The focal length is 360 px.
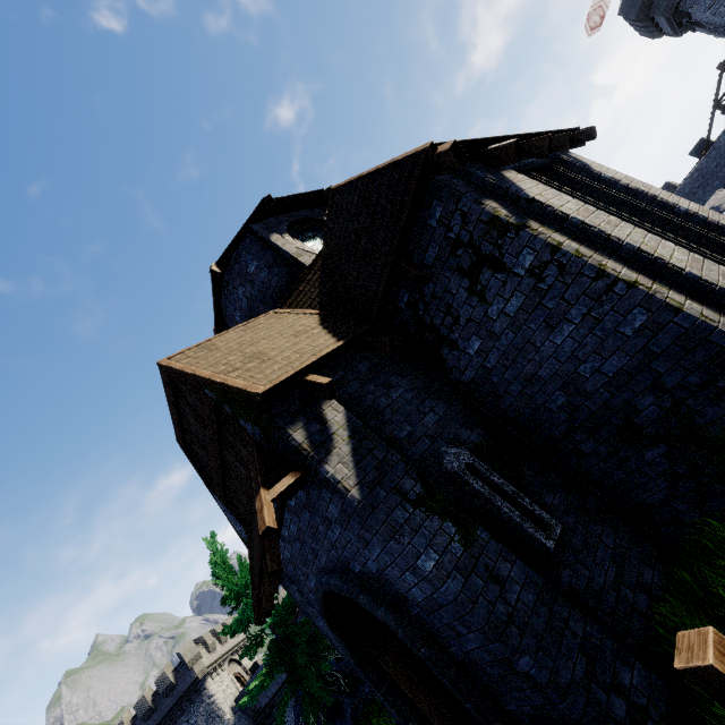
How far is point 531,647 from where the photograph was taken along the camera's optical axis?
3.90 meters

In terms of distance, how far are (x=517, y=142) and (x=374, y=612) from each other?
7103 mm

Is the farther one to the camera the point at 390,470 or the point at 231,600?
the point at 231,600

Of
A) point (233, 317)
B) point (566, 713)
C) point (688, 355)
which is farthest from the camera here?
point (233, 317)

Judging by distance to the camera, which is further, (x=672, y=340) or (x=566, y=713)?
(x=672, y=340)

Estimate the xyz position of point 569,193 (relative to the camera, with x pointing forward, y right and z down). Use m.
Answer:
(6.22, 3.55, -2.91)

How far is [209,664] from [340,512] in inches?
1732

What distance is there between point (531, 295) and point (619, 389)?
1705 millimetres

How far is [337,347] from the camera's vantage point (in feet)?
19.4

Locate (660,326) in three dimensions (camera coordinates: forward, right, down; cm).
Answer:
(428, 352, -42)

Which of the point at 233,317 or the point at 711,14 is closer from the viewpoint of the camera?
the point at 233,317

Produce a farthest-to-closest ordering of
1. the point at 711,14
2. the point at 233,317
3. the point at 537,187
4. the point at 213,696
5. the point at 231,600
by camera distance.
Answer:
the point at 213,696 → the point at 711,14 → the point at 231,600 → the point at 233,317 → the point at 537,187

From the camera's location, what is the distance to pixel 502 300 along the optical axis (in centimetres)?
537

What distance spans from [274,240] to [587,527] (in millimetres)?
9611

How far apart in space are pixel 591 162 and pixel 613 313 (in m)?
5.50

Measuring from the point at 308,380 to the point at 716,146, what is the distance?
38.0 meters

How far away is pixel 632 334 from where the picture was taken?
4.50m

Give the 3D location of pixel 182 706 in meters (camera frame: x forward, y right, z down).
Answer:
(34.12, -16.90, 32.37)

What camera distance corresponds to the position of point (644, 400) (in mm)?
4746

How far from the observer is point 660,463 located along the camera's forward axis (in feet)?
16.3

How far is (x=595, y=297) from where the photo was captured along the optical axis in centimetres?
458

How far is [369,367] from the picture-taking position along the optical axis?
6602 millimetres

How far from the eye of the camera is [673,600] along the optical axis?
14.8 ft
